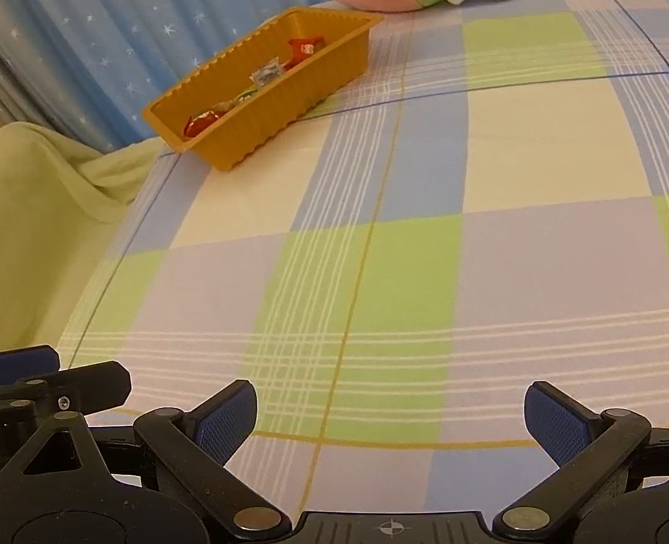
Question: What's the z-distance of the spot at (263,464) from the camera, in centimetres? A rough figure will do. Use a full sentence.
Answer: The spot at (263,464) lies at roughly 27 cm from the camera.

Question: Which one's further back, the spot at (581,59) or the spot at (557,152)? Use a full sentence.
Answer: Of the spot at (581,59) and the spot at (557,152), the one farther from the camera is the spot at (581,59).

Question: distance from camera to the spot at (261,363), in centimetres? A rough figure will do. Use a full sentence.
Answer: The spot at (261,363) has a depth from the camera of 32 cm.

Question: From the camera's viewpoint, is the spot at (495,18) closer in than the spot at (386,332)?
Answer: no

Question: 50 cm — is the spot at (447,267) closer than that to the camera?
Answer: yes

